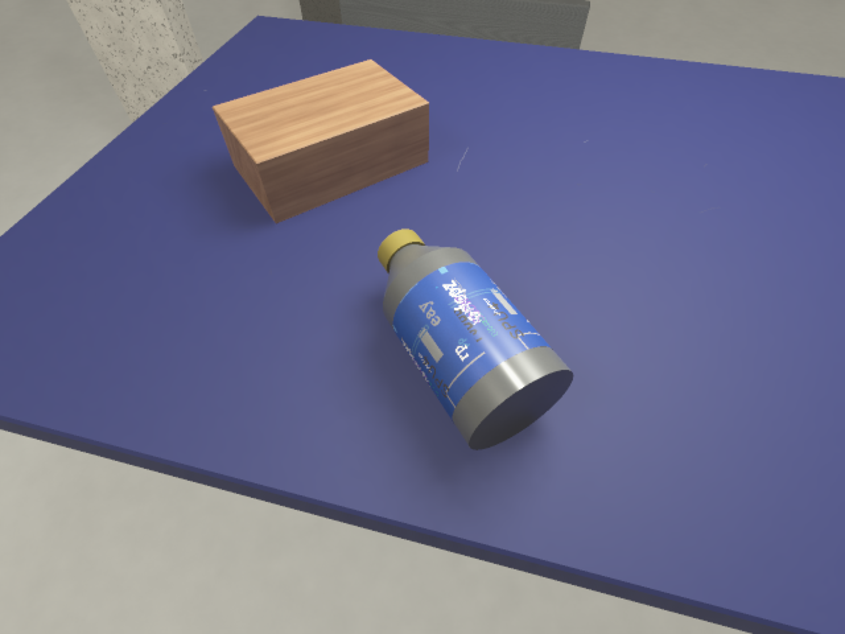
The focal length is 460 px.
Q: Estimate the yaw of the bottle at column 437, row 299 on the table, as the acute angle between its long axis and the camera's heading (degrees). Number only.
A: 30
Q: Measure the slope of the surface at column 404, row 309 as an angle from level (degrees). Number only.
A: 58
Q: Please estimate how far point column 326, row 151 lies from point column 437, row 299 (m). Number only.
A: 0.174
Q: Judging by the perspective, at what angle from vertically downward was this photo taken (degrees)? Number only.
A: 37
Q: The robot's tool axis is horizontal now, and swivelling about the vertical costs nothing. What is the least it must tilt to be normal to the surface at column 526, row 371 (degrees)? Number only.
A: 90
